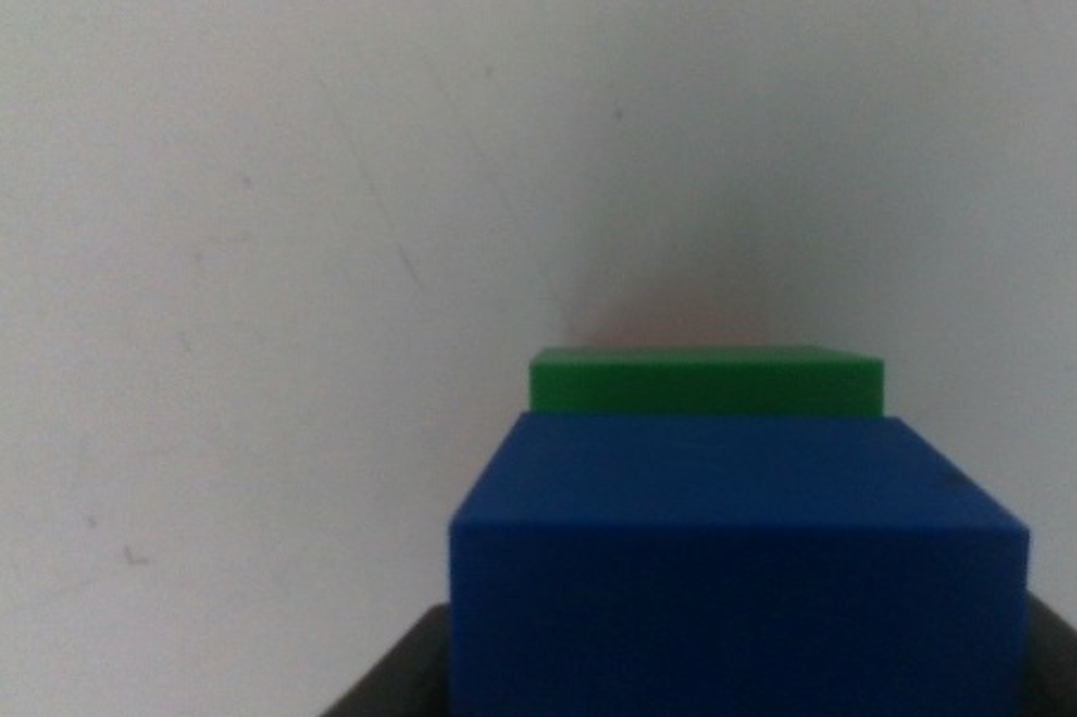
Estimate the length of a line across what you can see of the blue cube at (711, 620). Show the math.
Real size ≈ 5.6 cm
Opposite edges: (451, 620), (1023, 620)
Apparent size = 1023 - 451 = 572 px
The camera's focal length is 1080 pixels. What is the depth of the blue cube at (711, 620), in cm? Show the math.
Distance = focal length * real size / apparent size = 1080 * 5.6 / 572 = 10.6 cm
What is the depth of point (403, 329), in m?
0.241
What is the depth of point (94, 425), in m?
0.241
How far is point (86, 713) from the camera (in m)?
0.248
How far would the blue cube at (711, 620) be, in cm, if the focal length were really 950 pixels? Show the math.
Distance = focal length * real size / apparent size = 950 * 5.6 / 572 = 9.3 cm
